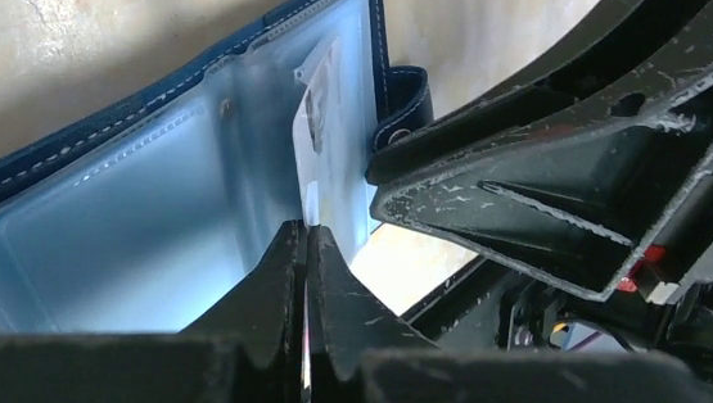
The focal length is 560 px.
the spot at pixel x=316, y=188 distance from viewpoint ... 16 centimetres
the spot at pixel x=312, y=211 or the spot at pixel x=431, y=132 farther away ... the spot at pixel x=431, y=132
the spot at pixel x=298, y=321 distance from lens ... 9 centimetres
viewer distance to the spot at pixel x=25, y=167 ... 11 centimetres
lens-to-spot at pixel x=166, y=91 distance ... 13 centimetres
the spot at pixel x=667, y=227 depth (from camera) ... 18 centimetres
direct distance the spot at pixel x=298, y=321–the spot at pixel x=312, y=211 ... 7 centimetres
